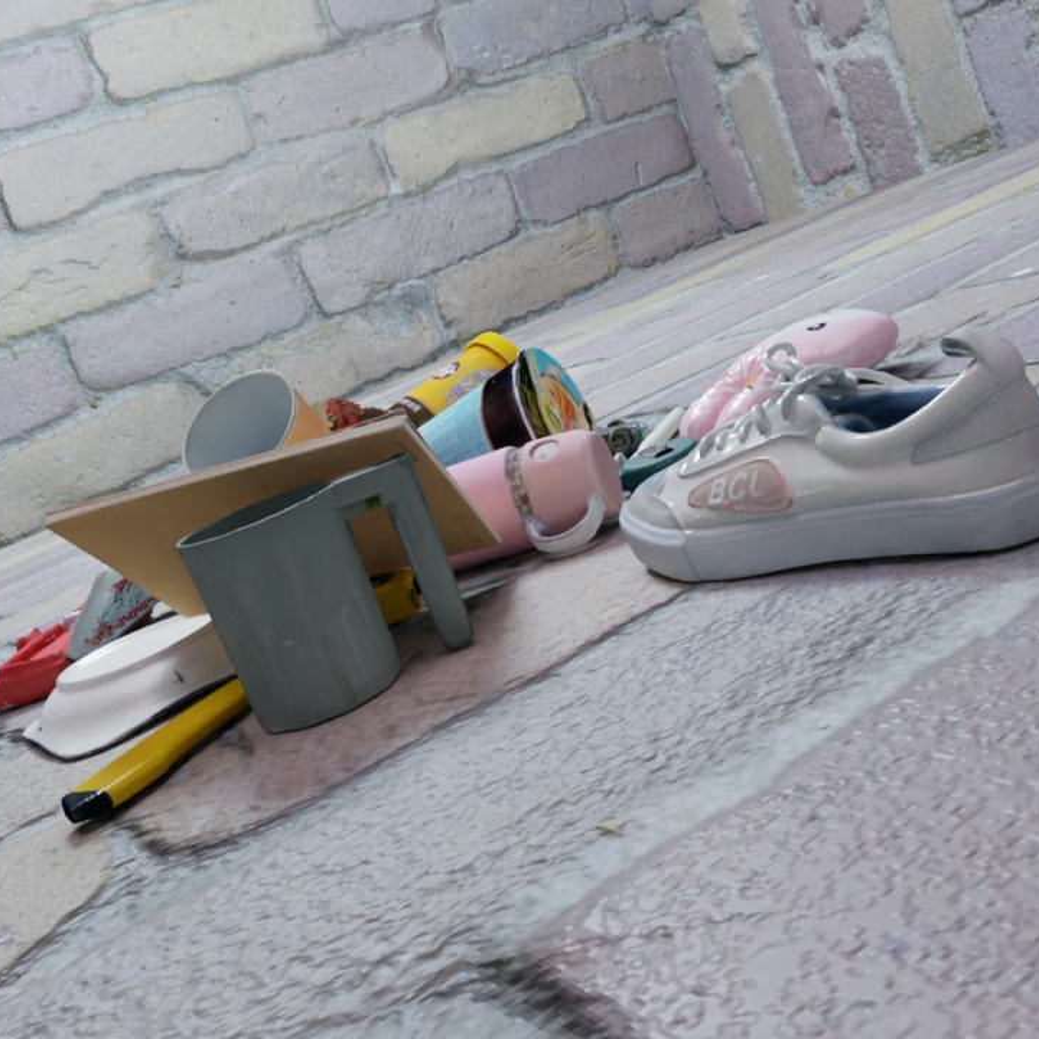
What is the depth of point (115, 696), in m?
0.821
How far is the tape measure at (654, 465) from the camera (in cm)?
85.3
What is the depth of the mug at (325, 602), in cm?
66.2
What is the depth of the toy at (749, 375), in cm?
92.9
